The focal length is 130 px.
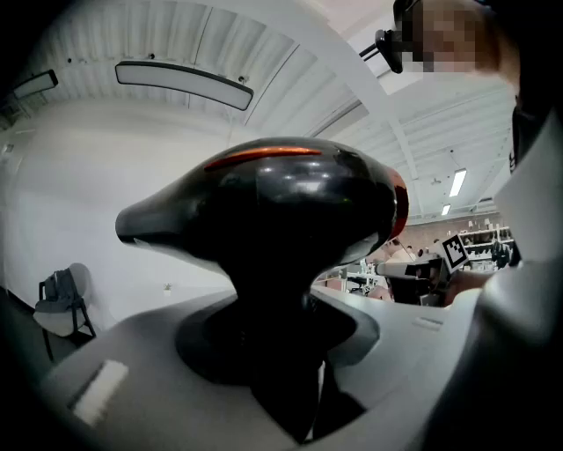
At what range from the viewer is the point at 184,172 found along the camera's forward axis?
1003 mm

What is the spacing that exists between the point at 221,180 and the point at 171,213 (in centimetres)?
3.6

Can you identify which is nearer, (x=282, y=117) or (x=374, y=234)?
(x=374, y=234)

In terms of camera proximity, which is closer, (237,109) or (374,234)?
(374,234)

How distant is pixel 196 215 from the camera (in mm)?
62

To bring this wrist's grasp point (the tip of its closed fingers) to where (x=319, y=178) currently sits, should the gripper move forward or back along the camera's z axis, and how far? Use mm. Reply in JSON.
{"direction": "back", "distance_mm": 48}

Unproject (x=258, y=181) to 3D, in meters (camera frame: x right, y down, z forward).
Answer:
(-0.011, -0.021, 0.061)

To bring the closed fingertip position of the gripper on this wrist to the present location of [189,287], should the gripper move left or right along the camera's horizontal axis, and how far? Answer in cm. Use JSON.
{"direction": "left", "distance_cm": 76.8}

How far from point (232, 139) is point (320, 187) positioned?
5.407 feet

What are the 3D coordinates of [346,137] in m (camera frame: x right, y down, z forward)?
(0.827, -1.093, 1.415)

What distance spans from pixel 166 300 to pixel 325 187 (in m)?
1.215

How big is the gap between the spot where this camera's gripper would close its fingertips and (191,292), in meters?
1.167

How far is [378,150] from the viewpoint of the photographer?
5.314 ft

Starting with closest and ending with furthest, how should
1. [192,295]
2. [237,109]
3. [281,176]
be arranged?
1. [281,176]
2. [192,295]
3. [237,109]

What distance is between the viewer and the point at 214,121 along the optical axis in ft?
3.903

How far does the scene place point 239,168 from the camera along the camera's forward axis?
0.063 metres

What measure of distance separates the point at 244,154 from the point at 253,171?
0.013m

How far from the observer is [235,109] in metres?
1.178

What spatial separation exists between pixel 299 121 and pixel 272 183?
1797mm

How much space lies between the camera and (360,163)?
0.215ft

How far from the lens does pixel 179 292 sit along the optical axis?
833 mm

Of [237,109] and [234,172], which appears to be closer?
[234,172]

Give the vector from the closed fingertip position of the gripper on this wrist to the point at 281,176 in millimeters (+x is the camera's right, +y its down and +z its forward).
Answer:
(-8, -76, -49)

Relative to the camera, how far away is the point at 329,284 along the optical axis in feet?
5.537

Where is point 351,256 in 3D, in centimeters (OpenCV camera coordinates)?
(4.5, 2.1, 7.7)

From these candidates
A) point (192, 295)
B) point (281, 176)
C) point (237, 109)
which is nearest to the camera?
point (281, 176)

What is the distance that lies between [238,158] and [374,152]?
8.115 ft
